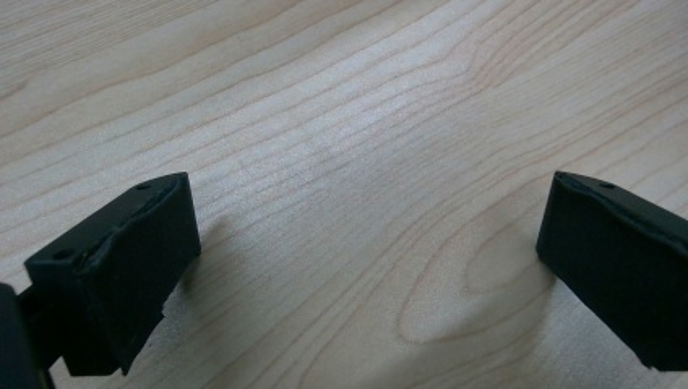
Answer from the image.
> farther from camera: pixel (286, 161) or pixel (584, 258)?
pixel (286, 161)
> How far off is pixel (401, 300) from whoever took this picture? No need to be exact. Say it as you would aloud.
nine centimetres
> Pixel (172, 47) — depth? No need to be exact. Say it as you would aloud.
twelve centimetres
> Which object has the greater depth, pixel (164, 276) or pixel (135, 161)?
pixel (135, 161)
> Is pixel (434, 297) in excess of 5.2 centimetres from the lens?
yes
> How far off is pixel (286, 161) from pixel (172, 47)? No need to be exact. Say it as you would aloud.
six centimetres
> How far is pixel (401, 300) from pixel (164, 276)? No need to be exact. Say it as you would aloud.
six centimetres
